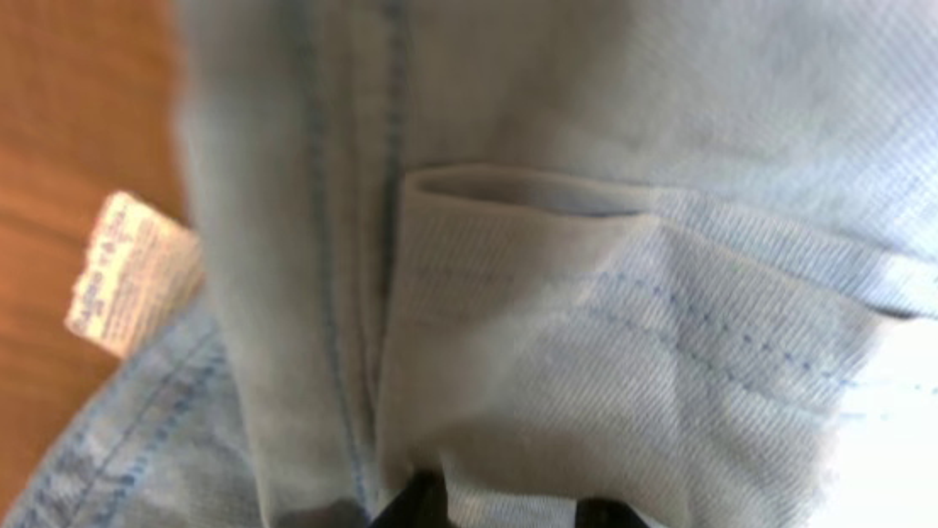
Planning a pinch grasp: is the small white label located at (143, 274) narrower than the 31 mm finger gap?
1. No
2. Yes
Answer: 2. Yes
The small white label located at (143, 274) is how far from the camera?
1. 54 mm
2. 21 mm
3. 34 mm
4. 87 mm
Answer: 4. 87 mm
